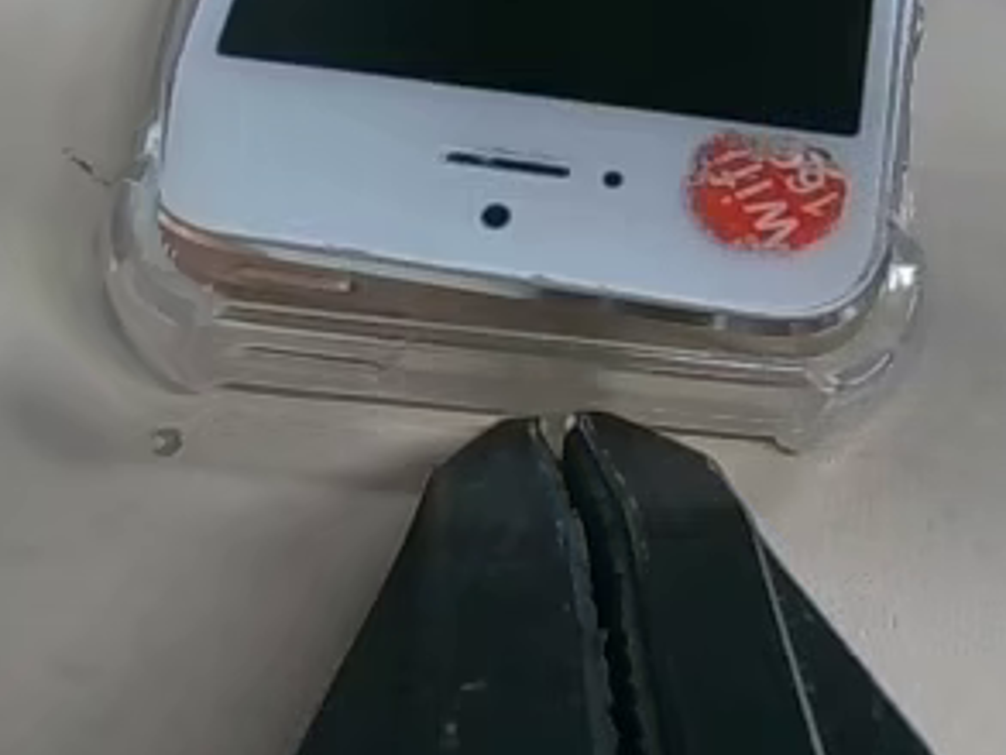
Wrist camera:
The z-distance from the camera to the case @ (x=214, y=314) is 0.10 m.
